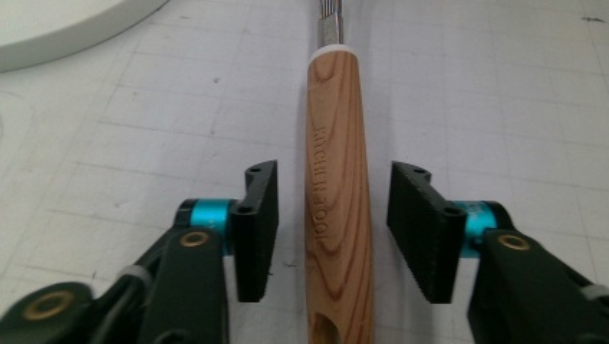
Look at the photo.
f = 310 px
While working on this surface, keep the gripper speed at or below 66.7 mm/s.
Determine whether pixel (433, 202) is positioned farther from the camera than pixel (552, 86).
No.
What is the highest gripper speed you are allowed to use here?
66.7 mm/s
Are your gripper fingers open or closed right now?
Open
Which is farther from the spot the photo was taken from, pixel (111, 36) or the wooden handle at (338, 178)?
pixel (111, 36)
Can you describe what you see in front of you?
A kitchen utensil with a wooden handle and metal wires lies between my two black gripper fingers. It rests on a white surface marked with faint grid lines. Part of a white object with a curved edge is visible at the top left.
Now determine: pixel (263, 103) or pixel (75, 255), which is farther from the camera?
pixel (263, 103)
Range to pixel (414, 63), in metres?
0.143
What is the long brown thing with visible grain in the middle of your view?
A wooden utensil handle
